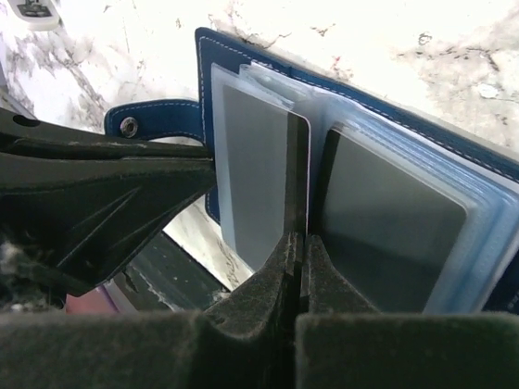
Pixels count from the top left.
the card holder at x=173, y=117 side relative to gripper (left/right) - Left.
remaining TCP advance to the card holder at x=173, y=117 - 3.2in.
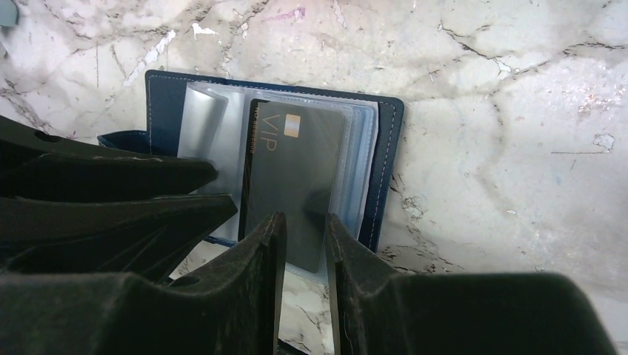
remaining TCP advance to the black VIP credit card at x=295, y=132 - 1.9in.
